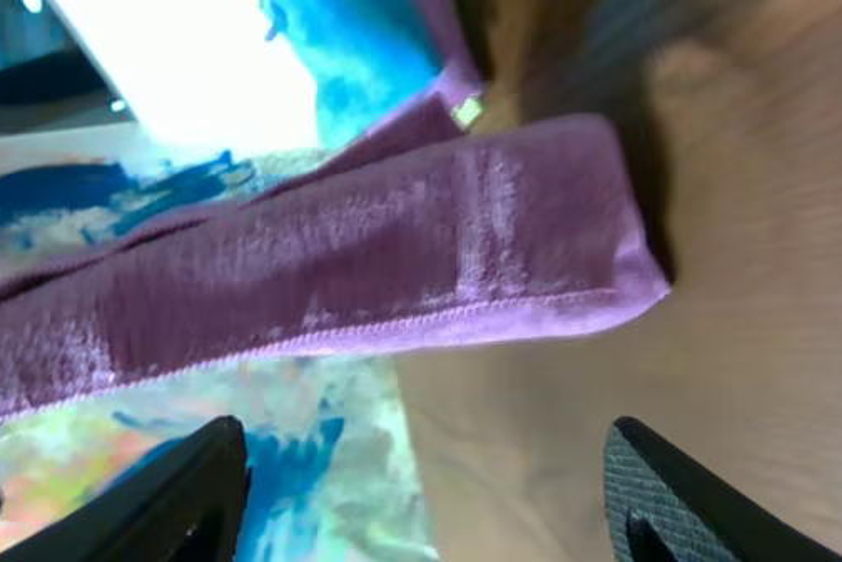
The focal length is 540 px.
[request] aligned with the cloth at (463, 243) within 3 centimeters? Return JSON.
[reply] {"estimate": true}
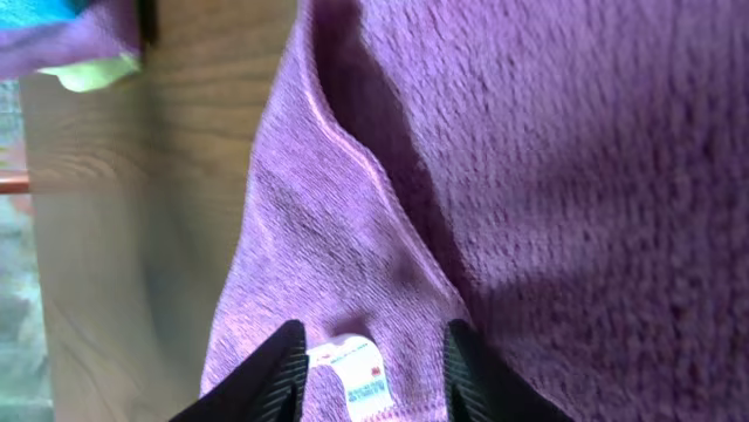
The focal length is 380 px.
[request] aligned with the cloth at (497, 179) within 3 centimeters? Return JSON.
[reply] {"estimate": false}
